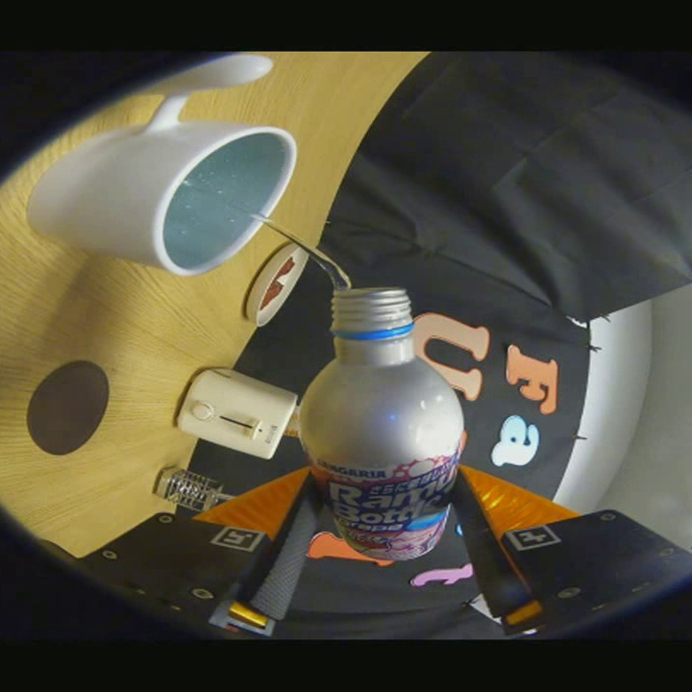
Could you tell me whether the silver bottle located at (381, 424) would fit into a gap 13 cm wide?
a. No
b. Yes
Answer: b
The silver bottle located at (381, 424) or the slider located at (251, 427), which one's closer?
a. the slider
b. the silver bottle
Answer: b
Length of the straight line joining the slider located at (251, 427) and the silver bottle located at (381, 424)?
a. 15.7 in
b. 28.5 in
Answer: a
